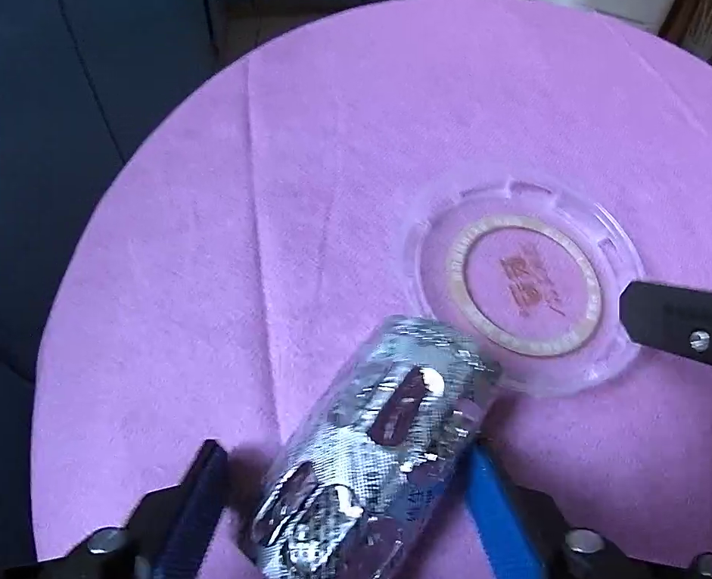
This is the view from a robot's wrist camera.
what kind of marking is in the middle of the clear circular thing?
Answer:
there's some reddish-orange printed lettering in the middle.
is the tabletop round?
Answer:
yes, it has a curved, round edge.
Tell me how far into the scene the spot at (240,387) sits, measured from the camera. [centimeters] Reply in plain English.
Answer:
Estimated at 13 cm.
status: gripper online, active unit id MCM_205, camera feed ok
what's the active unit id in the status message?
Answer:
MCM_205
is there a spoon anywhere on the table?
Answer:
no, i don't see a spoon on it.
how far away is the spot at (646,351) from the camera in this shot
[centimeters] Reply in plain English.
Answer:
Approximately 14 cm.
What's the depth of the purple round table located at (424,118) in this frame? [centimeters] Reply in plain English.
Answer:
About 19 cm from the camera.
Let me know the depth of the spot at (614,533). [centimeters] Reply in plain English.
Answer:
The depth is 11 cm.
